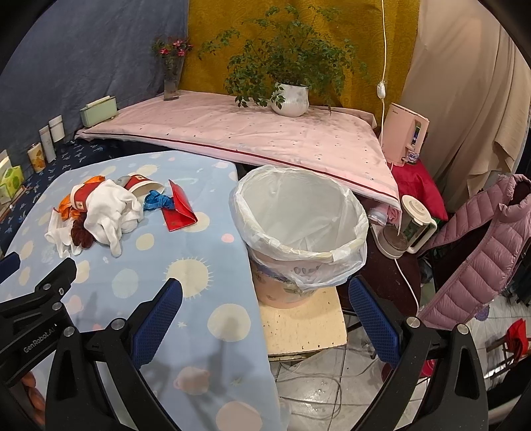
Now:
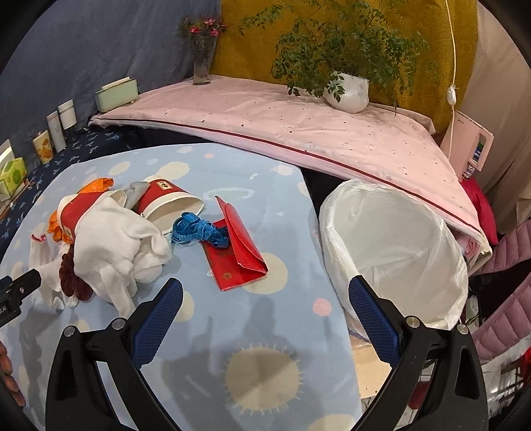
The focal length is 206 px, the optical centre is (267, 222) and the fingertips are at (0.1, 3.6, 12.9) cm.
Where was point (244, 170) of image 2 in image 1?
[194, 167]
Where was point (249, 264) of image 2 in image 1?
[186, 216]
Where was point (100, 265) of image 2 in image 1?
[101, 218]
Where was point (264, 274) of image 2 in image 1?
[195, 221]
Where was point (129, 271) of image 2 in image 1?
[118, 219]
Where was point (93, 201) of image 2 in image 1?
[97, 185]
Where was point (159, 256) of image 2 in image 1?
[136, 212]
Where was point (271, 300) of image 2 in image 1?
[198, 235]
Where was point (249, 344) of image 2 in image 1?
[182, 258]
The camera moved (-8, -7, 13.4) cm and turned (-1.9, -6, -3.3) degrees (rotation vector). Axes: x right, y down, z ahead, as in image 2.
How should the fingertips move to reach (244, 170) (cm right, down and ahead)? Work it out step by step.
In image 1: (194, 167)
Lens distortion: too large to triangulate
Estimated depth ≈ 33.8 cm
Right of the camera ≈ -3.8 cm
Down from the camera ≈ -8.8 cm
Offset = (right, down, depth) - fingertips = (-3.8, -8.8, 33.8) - (0.1, 3.6, 12.9) = (-3.9, -12.4, 20.9) cm
Between the fingers? no
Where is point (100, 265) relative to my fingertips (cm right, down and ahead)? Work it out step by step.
In image 1: (101, 218)
Lens distortion: too large to triangulate
Estimated depth ≈ 13.8 cm
Right of the camera ≈ -15.1 cm
Down from the camera ≈ 3.9 cm
Offset = (right, down, depth) - fingertips = (-15.1, 3.9, 13.8) - (0.1, 3.6, 12.9) = (-15.2, 0.3, 0.9) cm
Between the fingers? no
